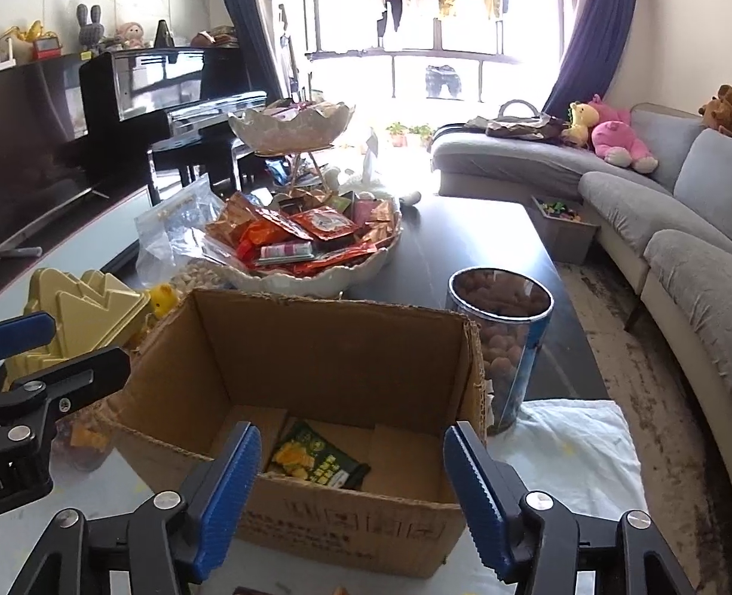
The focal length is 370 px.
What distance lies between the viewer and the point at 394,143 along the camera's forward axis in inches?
145.07

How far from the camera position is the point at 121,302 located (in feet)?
1.140

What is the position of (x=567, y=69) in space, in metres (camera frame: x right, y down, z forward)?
(1.366, -1.576, 1.871)

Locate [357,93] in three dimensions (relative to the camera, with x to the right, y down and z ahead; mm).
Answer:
(-75, -2310, 3715)

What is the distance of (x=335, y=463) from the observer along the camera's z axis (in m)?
0.296

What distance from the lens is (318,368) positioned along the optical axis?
1.009 ft

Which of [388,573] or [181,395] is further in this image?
[181,395]

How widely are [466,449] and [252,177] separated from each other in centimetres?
220.0

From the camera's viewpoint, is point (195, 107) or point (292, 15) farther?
point (292, 15)

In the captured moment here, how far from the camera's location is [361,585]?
0.218m

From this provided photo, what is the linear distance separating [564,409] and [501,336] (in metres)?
0.157

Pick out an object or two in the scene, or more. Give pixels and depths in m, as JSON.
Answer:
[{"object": "green packet", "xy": [318, 458], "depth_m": 0.302}]

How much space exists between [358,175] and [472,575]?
71.6 centimetres

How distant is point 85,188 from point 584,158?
98.74 inches

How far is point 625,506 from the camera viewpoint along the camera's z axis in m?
0.245

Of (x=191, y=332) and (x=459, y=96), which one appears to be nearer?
(x=191, y=332)

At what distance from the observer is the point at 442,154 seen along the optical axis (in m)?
1.718

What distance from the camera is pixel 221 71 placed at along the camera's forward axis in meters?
2.092
